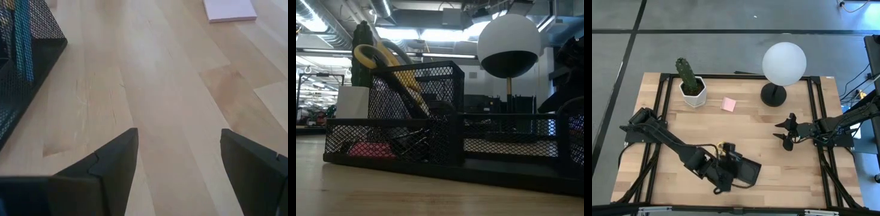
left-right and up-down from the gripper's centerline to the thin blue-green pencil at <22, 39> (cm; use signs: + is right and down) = [-17.1, -5.3]
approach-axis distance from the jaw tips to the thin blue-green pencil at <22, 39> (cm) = 13.7
